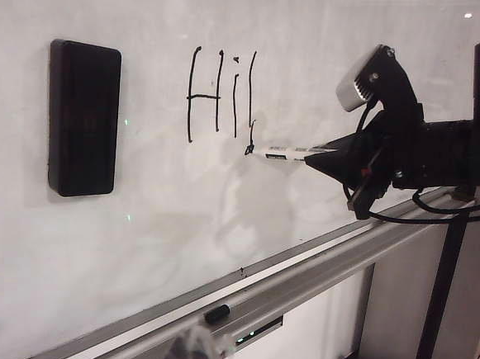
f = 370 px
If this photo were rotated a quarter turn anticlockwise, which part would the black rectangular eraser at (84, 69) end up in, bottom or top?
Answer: bottom
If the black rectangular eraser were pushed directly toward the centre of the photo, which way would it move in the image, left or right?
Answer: right
